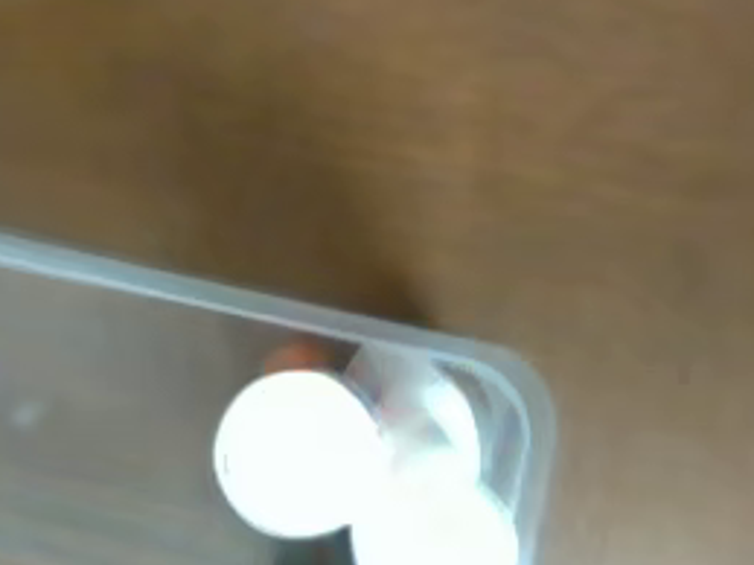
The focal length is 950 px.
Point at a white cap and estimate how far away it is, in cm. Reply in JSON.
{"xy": [298, 449], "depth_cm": 20.2}
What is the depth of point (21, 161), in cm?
34.3
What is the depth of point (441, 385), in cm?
24.0
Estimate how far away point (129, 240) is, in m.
0.343
